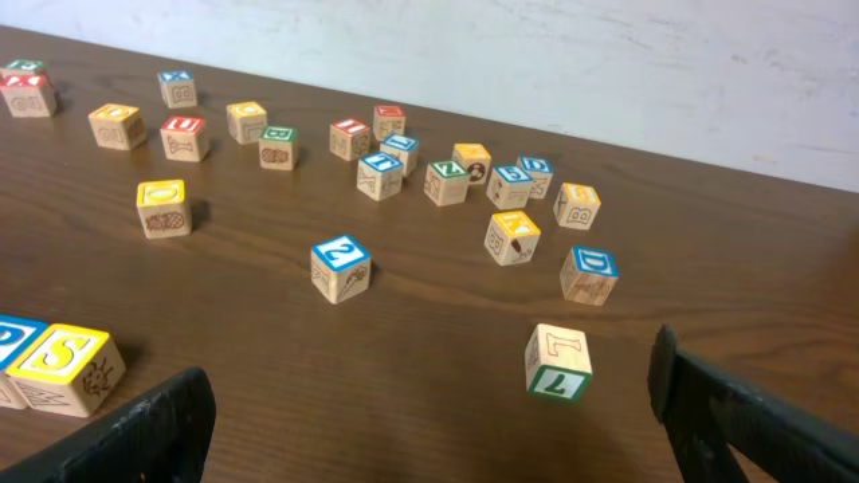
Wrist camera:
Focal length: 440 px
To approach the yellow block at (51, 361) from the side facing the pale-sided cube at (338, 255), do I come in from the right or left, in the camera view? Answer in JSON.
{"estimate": "right"}
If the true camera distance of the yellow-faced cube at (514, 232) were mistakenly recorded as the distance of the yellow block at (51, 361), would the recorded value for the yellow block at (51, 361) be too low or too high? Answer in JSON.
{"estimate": "too high"}
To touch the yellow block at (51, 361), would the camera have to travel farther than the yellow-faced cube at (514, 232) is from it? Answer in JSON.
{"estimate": "no"}
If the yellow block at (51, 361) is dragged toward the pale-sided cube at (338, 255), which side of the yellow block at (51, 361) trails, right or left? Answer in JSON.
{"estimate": "left"}
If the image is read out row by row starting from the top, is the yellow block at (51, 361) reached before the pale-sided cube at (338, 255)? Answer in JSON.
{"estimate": "no"}
